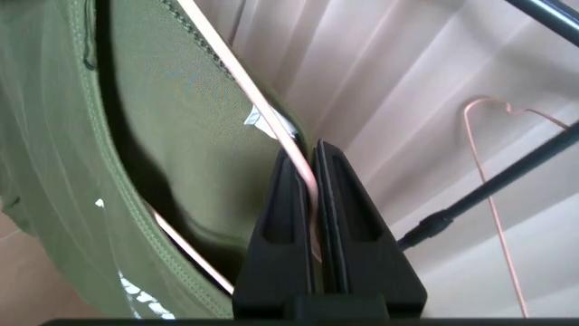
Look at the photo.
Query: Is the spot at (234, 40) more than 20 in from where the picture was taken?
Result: yes
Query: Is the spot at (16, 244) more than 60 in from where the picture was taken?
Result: no
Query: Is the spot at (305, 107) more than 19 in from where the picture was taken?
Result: yes
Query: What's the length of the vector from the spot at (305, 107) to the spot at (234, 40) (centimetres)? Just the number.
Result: 24.1
